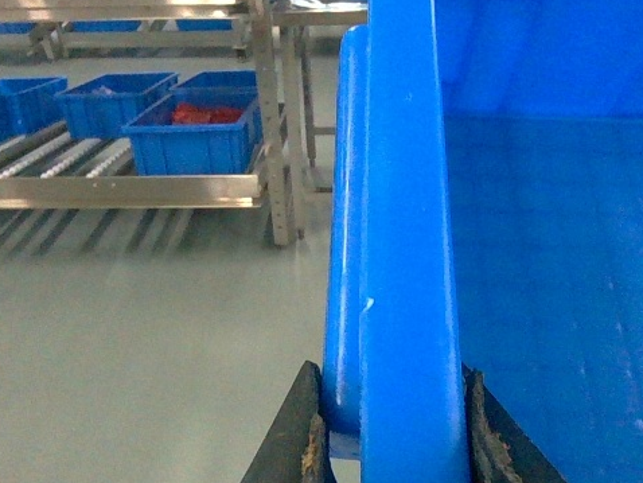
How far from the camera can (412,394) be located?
78mm

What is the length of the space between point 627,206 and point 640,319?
0.065 metres

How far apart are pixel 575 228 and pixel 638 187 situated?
48mm

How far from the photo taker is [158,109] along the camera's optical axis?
1.744 metres

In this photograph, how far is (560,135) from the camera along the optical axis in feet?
0.968

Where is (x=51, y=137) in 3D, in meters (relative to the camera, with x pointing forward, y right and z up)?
(2.032, -0.986, 0.379)

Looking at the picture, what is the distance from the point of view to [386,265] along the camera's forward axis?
0.292ft

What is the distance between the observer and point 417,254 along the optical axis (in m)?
0.089

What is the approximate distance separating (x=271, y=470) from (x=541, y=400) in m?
0.194

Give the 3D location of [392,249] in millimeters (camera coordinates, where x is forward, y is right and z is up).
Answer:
(90, 12, -1)

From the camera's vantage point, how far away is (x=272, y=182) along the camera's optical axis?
1661 millimetres

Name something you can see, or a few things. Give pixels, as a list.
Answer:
- metal roller shelf (85, 179)

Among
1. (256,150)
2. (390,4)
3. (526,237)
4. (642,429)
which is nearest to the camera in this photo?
(390,4)

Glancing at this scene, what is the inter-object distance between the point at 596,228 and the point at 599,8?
10.5 centimetres

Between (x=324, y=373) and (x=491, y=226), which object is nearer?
(x=324, y=373)

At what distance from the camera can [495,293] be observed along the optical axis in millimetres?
258

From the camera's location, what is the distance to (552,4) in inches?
9.00

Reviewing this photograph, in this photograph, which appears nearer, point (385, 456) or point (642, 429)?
point (385, 456)
